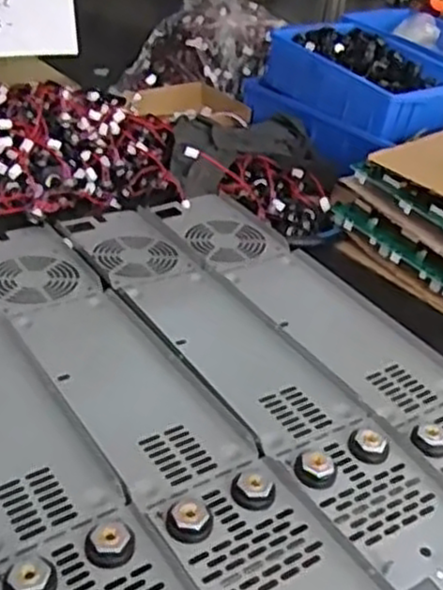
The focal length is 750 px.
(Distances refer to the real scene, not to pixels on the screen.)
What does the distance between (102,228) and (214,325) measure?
0.718 feet

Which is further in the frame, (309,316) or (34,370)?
(309,316)

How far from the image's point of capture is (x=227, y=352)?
65.8 cm

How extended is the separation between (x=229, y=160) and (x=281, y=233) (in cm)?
13.7

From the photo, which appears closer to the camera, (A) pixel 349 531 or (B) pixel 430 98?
(A) pixel 349 531

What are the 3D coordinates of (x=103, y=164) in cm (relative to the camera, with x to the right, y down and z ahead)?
(-14.2, -15.7, 89.8)

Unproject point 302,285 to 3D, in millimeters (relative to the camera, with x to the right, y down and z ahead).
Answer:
(82, -10, 762)

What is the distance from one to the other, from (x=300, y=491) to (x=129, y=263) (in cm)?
32.5

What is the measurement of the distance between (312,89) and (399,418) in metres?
0.529

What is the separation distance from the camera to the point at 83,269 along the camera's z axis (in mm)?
760

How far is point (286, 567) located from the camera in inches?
19.12

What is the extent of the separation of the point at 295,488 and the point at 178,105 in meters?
0.713

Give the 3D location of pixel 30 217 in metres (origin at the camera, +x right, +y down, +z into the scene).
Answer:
(-0.207, -0.085, 0.817)

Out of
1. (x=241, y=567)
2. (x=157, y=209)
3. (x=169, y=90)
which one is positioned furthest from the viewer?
(x=169, y=90)

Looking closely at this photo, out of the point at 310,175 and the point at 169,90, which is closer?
the point at 310,175

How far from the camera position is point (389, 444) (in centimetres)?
58.0

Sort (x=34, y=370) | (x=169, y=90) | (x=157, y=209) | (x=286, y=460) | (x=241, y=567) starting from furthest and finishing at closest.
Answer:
(x=169, y=90) > (x=157, y=209) > (x=34, y=370) > (x=286, y=460) > (x=241, y=567)

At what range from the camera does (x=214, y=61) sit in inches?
44.84

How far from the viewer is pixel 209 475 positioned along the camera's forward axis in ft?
1.778

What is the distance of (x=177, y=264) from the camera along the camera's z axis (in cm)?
77.8

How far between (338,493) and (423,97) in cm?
56.4

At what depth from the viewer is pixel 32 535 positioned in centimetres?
48.9

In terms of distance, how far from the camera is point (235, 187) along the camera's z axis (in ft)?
2.962
